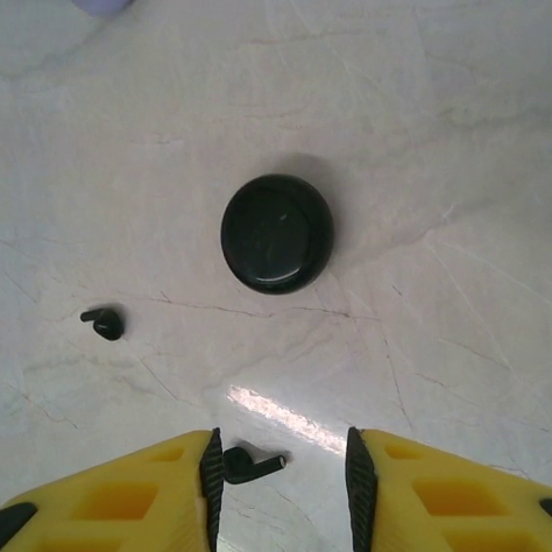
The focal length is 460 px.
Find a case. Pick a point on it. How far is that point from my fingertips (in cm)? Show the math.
Where the fingertips would meet: at (283, 453), depth ≈ 9.3 cm
Case: at (277, 233), depth ≈ 18.1 cm
Forward = object depth - fingertip depth = 18.1 - 9.3 = 8.8 cm
Right of the fingertips ≈ -0.1 cm
Down from the fingertips ≈ -5.4 cm
Distance = √(forward² + right² + down²) = √(8.8² + (-0.1)² + (-5.4)²) = 10.3 cm
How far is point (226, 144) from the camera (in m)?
0.211
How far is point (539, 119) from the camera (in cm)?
14.9
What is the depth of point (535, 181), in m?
0.151
